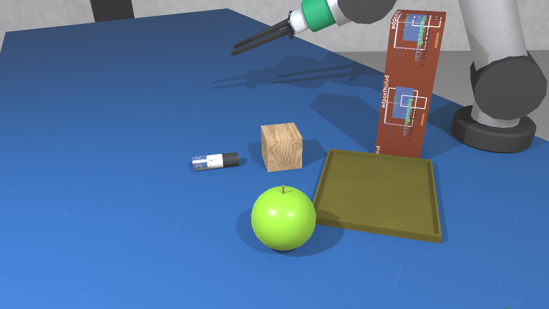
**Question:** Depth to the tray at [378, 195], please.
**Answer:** 0.557 meters.

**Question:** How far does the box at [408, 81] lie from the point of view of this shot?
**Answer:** The depth is 0.580 meters.

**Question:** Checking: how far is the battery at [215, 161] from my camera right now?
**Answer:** It's 0.619 meters away.

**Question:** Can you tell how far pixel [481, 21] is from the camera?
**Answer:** Close to 0.599 meters.

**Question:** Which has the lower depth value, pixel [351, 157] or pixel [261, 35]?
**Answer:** I'd say pixel [351, 157].

